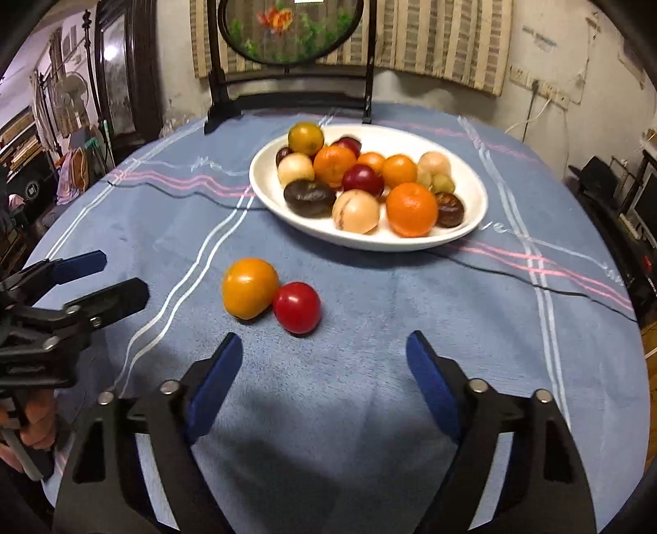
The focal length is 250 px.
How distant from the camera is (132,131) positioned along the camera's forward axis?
3.499 ft

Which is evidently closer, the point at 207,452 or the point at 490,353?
the point at 207,452

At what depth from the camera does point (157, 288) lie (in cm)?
18.1

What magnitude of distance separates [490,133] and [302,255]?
54.3 cm

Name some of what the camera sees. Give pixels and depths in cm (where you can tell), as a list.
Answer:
- round goldfish panel (287, 31)
- yellow-orange fruit (250, 288): 15.0 cm
- white oval bowl (263, 193): 21.2 cm
- small red fruit (297, 307): 14.6 cm

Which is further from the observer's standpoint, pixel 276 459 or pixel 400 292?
pixel 400 292

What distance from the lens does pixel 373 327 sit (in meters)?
0.16

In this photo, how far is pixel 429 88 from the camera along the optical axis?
2.634 ft

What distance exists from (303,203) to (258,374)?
0.14 meters

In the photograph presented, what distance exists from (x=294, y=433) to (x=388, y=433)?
51 millimetres

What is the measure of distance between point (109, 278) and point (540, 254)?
44.4cm

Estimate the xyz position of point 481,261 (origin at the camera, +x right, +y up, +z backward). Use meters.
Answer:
(0.139, 0.006, -0.195)

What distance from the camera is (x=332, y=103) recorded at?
43.7 cm

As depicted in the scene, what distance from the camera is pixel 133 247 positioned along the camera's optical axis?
20.5 centimetres

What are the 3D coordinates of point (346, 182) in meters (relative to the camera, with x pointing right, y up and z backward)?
(0.019, 0.079, -0.223)

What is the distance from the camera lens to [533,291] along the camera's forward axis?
16.9cm

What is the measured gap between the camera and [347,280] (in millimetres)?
187

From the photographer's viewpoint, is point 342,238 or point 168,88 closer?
point 342,238
